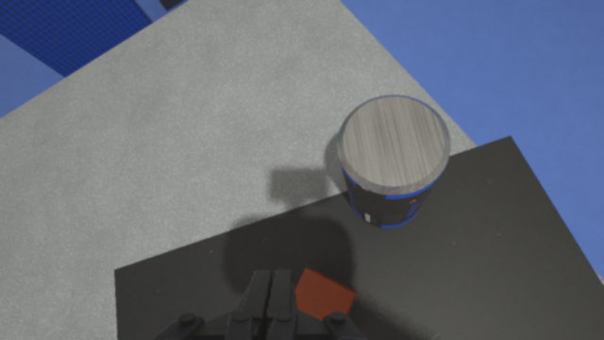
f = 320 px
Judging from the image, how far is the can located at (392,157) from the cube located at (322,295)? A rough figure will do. About 12 cm.
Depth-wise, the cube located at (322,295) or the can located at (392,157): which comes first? The can.
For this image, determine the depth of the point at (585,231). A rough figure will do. About 93 cm.
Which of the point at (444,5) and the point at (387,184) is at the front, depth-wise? The point at (387,184).
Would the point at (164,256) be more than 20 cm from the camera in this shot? Yes.
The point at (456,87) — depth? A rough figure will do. About 117 cm.
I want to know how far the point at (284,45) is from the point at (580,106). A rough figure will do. About 116 cm.
